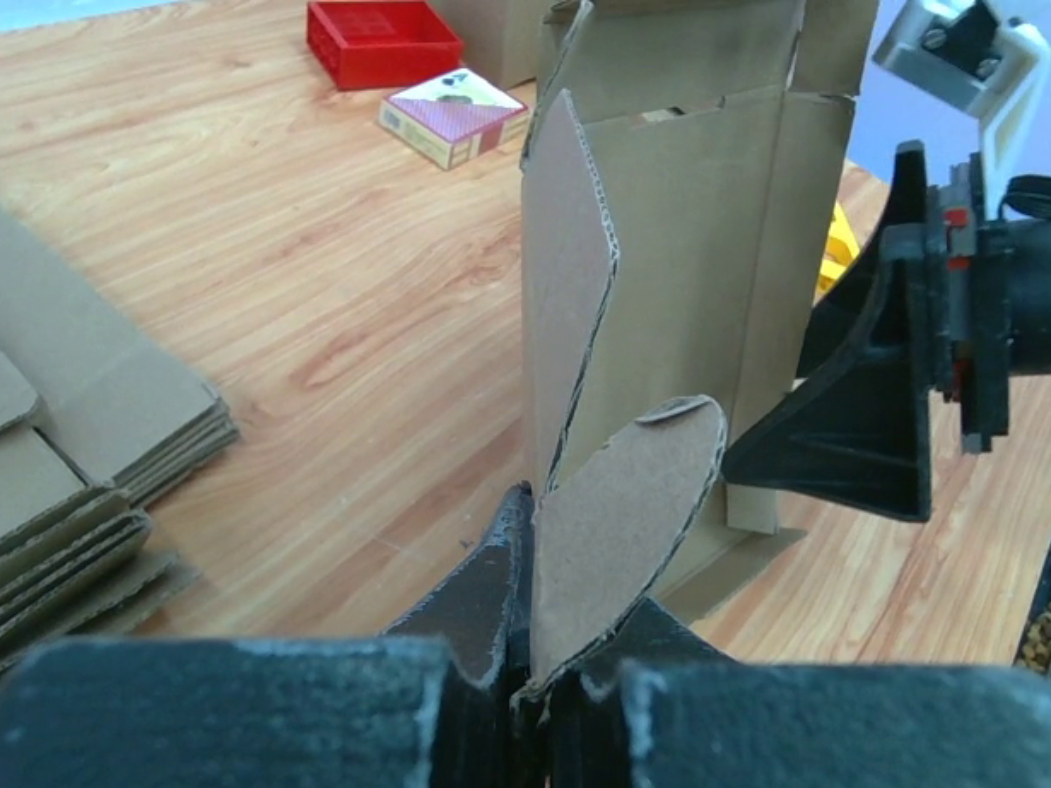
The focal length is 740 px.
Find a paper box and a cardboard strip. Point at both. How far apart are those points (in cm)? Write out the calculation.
Paper box: at (694, 103), depth: about 24.3 cm
Cardboard strip: at (609, 522), depth: about 8.5 cm
Offset across the image: about 12.3 cm
Depth offset = 24.3 - 8.5 = 15.8 cm
Distance = sqrt(offset across the image^2 + depth offset^2) = sqrt(12.3^2 + 15.8^2) = 20.0 cm
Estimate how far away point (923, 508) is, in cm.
25.6
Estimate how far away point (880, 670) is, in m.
0.034
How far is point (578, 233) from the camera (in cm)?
10.3
